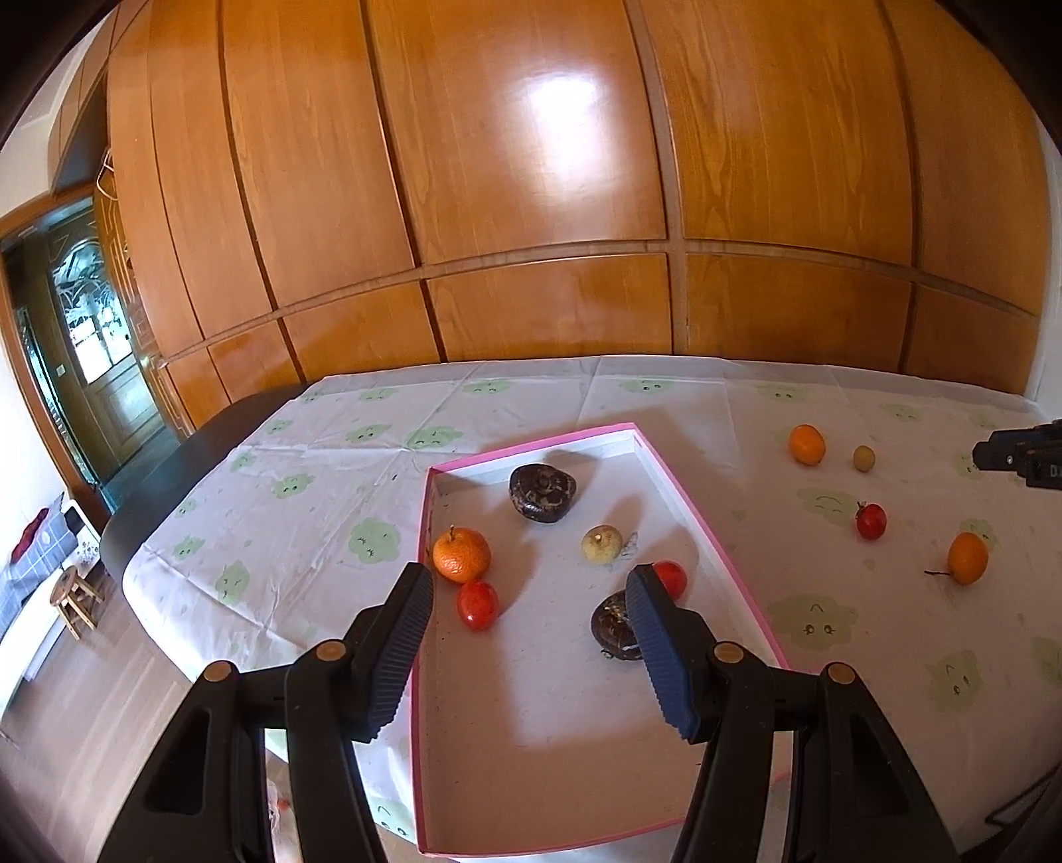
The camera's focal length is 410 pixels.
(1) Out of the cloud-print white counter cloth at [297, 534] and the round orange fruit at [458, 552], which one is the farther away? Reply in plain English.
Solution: Measured from the camera, the farther of the cloud-print white counter cloth at [297, 534] and the round orange fruit at [458, 552] is the cloud-print white counter cloth.
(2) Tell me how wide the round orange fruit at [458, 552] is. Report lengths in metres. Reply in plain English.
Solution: To fit around the round orange fruit at [458, 552], the fingers should spread 0.040 meters.
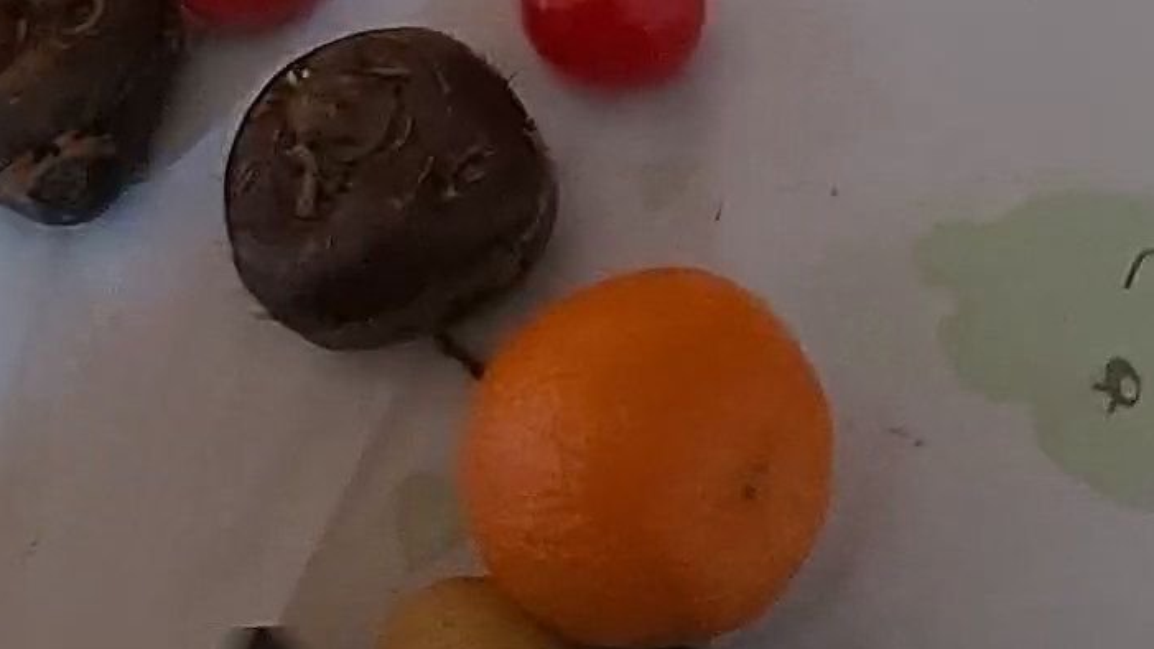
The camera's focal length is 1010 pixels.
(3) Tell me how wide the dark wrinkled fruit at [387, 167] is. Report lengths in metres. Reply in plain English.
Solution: To fit around the dark wrinkled fruit at [387, 167], the fingers should spread 0.045 meters.
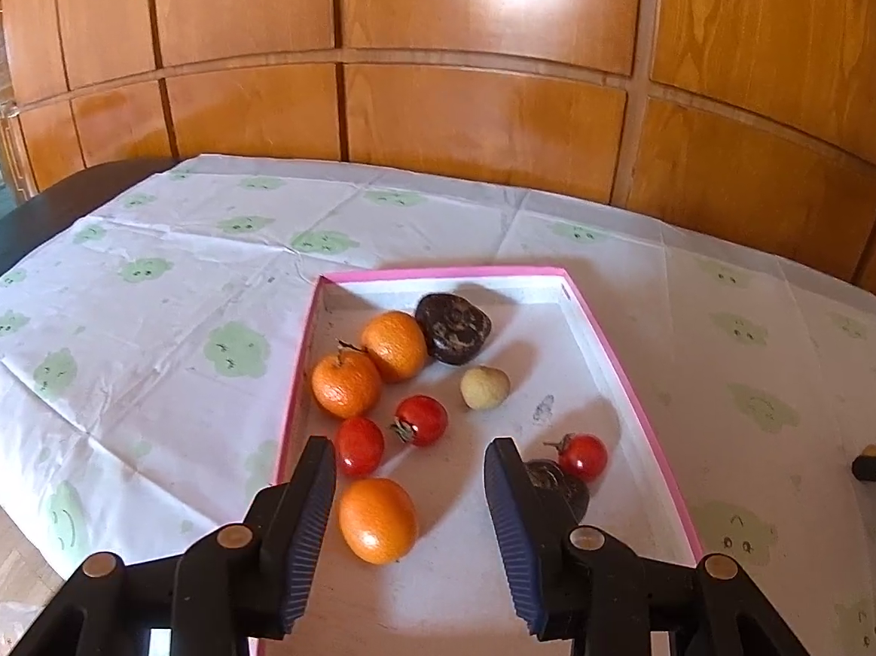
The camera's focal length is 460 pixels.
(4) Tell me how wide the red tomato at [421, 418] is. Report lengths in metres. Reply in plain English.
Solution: To fit around the red tomato at [421, 418], the fingers should spread 0.029 meters.
